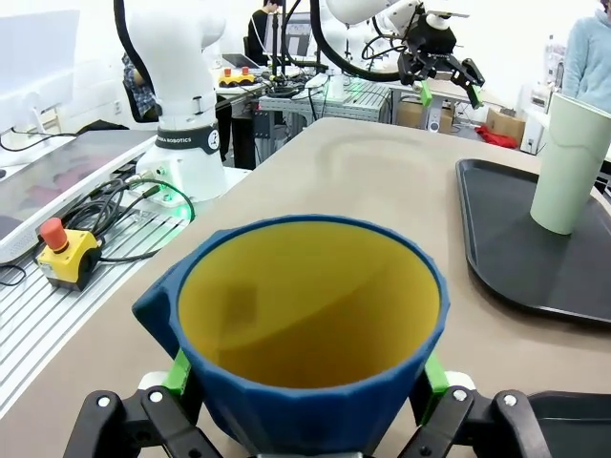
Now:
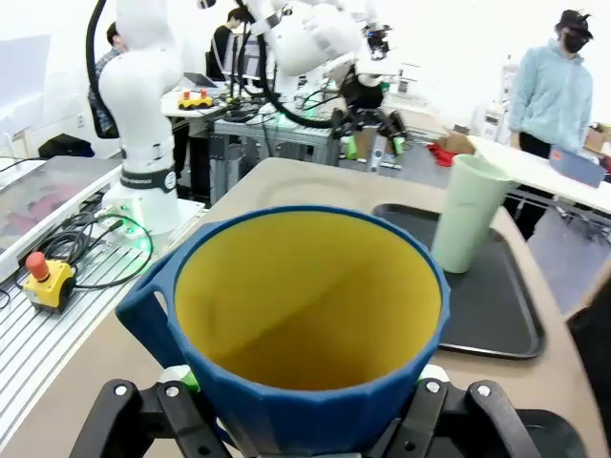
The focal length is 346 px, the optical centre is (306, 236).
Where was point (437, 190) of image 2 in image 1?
[514, 151]
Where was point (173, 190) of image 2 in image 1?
[217, 151]
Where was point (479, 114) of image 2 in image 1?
[525, 95]
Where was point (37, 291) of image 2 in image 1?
[52, 263]
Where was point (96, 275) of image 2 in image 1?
[127, 247]
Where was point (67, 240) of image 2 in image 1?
[95, 212]
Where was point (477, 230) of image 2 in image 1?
[585, 179]
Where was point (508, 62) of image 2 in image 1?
[550, 42]
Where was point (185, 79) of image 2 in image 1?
[225, 61]
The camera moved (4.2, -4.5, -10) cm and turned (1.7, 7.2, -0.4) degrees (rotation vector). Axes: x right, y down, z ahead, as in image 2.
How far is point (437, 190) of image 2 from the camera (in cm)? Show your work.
Match in image 1: (514, 151)
Lens distortion: too large to triangulate
Depth ~ 77.0 cm
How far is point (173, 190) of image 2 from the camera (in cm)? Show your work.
Match in image 1: (217, 151)
Lens distortion: too large to triangulate
Depth ~ 71.7 cm
